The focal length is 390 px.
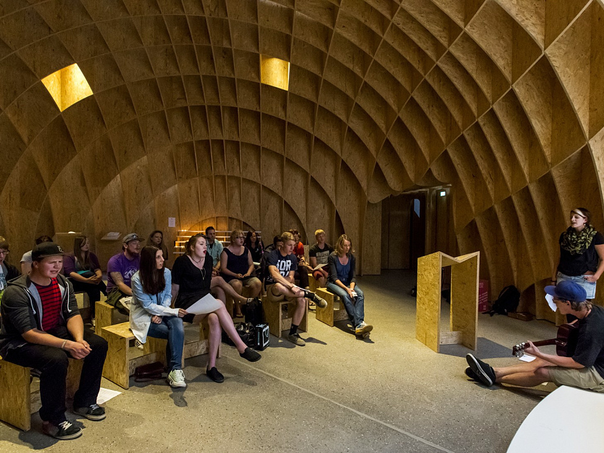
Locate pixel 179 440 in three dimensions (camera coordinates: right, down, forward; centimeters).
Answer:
(-113, 197, 359)

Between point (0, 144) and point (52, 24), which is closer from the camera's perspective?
point (52, 24)

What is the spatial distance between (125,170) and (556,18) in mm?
13497

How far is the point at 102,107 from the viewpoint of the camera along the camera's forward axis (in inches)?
488

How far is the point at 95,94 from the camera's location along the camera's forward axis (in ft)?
39.1

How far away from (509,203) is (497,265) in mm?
1733

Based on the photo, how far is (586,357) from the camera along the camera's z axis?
12.8 ft

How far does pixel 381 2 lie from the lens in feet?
26.6

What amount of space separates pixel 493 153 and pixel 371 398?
21.6ft

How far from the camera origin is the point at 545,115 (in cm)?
713

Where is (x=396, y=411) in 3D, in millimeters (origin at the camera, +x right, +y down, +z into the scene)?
(1033, 2006, 4202)

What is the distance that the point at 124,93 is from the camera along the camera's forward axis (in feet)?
41.7

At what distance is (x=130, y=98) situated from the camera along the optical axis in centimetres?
1277

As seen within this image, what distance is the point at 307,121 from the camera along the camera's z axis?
43.9ft

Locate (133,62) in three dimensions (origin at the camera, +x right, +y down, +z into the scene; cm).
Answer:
(-503, -492, 1169)

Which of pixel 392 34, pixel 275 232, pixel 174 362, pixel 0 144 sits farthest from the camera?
pixel 275 232

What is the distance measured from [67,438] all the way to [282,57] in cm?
1038

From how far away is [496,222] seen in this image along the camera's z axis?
9974 mm

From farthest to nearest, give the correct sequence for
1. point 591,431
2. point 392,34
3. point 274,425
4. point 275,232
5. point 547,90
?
point 275,232 > point 392,34 > point 547,90 > point 274,425 > point 591,431

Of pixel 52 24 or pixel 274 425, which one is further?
pixel 52 24

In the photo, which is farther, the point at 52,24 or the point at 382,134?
the point at 382,134

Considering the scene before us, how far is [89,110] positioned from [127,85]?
1.58m

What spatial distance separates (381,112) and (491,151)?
3.70m
